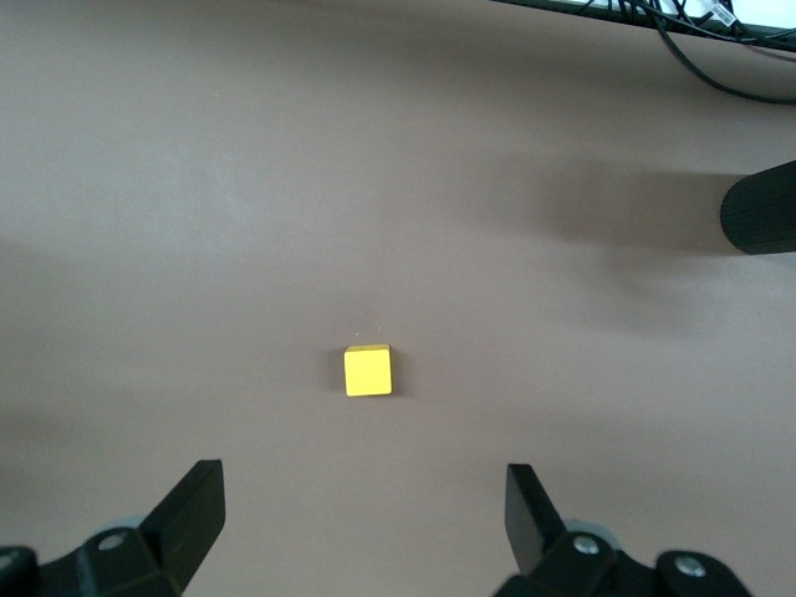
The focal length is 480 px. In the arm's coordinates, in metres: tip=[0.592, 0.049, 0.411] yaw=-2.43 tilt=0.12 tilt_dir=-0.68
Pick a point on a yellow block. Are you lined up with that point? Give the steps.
Yellow block: at (368, 378)
Spot straight below the gripper: (396, 349)
Gap right in the image: about -0.029 m
Gap up in the image: about -0.026 m
Image right, in the arm's axes = (cos(yaw), sin(yaw)) = (cos(-2.43), sin(-2.43)) = (-0.757, -0.653)
Image up, in the arm's axes = (-sin(yaw), cos(yaw)) = (0.653, -0.757)
Move = gap right * image right + gap up * image up = -0.029 * (-0.757, -0.653) + (-0.026) * (0.653, -0.757) = (0.005, 0.039) m
New position = tip + move = (0.592, 0.049) + (0.005, 0.039) = (0.597, 0.088) m
Length of the move = sqrt(0.005^2 + 0.039^2) = 0.039 m
Lined up (within 0.02 m)? 0.039 >= 0.02, so no
